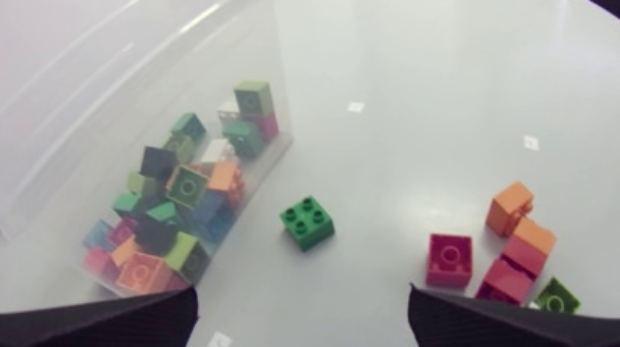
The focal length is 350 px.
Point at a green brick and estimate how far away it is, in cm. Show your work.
Position in the image: (307, 221)
Endpoints: (296, 203), (320, 242)
Size in the image = √((320 - 296)² + (242 - 203)²) = 46 px
True size ≈ 3.6 cm
Depth = focal length × true size / size in the image = 350 × 3.6 / 46 = 27.4 cm
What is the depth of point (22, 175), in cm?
24.1
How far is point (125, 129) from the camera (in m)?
0.172
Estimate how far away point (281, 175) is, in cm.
34.1
